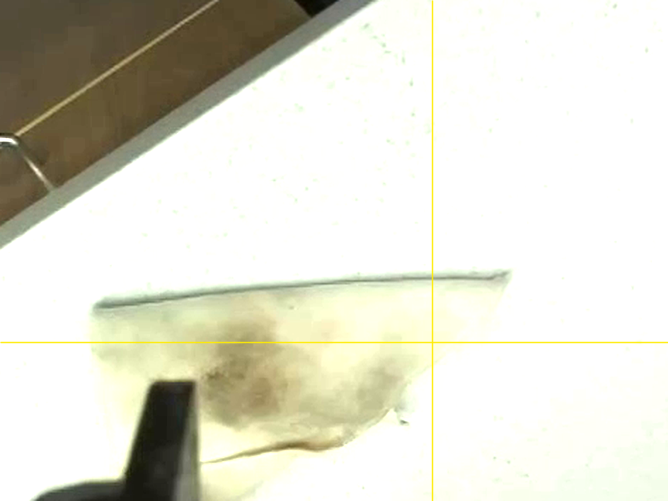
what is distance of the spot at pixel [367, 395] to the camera 54.4 cm.
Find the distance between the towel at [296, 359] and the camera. 52.2 cm.
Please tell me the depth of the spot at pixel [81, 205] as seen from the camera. 48.7 cm.
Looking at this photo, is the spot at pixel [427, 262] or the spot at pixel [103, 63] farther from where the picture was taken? The spot at pixel [103, 63].
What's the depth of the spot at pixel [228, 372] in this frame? 51.5 cm.
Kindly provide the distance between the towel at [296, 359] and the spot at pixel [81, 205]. 13.1 cm.
